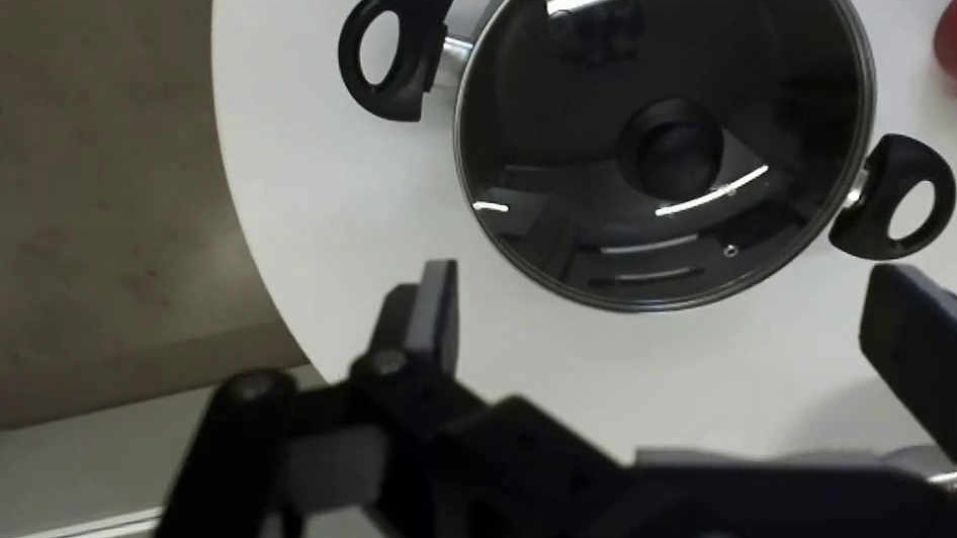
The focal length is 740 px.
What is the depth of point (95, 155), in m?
1.313
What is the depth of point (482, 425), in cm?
9.4
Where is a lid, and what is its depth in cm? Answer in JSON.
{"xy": [569, 102], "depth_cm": 51.0}
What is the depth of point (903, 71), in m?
0.547
